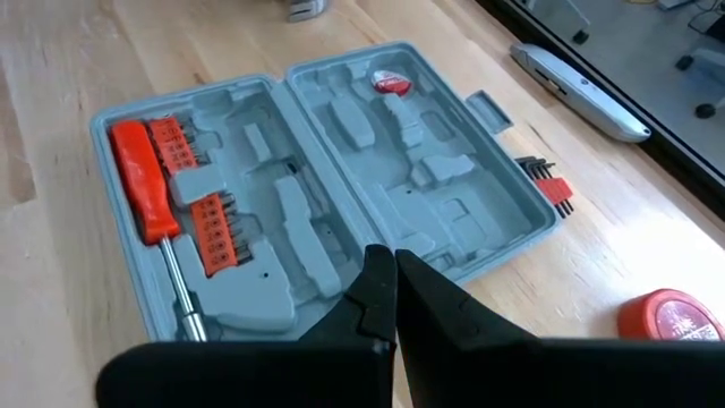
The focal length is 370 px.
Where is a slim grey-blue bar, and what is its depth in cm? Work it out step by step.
Location: (578, 79)
Opposite edges: (515, 44), (641, 141)
Span in the image = sqrt((641 - 515)^2 + (141 - 44)^2) = 159 px
True span: about 15.2 cm
Distance = focal length * true span / span in the image = 370 * 15.2 / 159 = 35.4 cm
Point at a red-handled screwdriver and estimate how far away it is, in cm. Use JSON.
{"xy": [145, 179], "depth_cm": 22.4}
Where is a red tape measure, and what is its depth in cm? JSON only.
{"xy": [674, 317], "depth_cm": 22.8}
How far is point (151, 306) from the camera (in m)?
0.186
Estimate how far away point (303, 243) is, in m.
0.227
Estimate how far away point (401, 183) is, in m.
0.273
